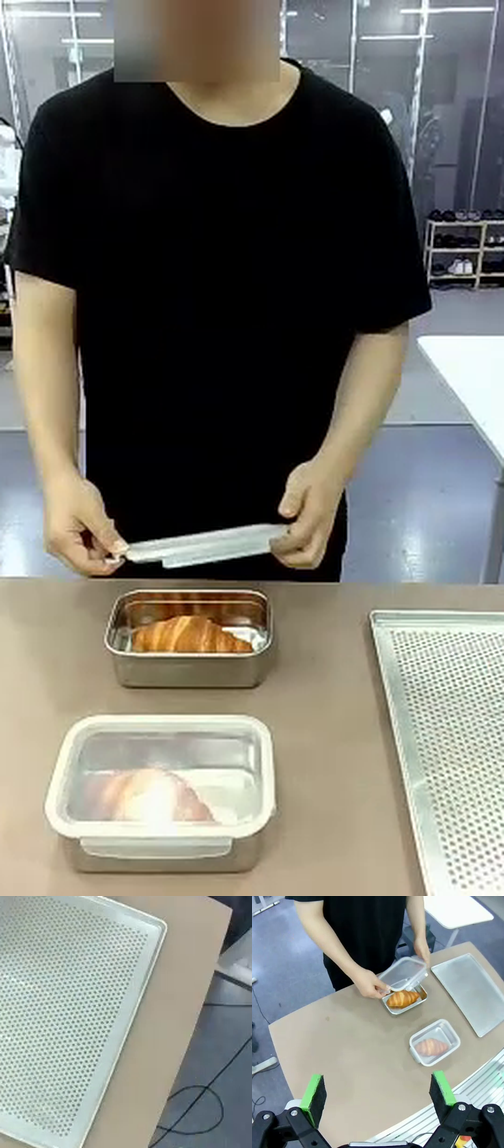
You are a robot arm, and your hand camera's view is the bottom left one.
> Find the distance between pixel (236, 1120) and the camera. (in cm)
Its depth is about 158.8 cm.
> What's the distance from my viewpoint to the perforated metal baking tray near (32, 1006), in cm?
Approximately 64.9 cm.
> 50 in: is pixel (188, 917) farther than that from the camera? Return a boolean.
false
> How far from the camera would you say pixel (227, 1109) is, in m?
Estimated at 1.591 m.
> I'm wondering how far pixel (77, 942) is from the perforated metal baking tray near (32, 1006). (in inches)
Close to 5.0 in.
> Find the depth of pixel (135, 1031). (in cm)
Close to 66.6 cm.
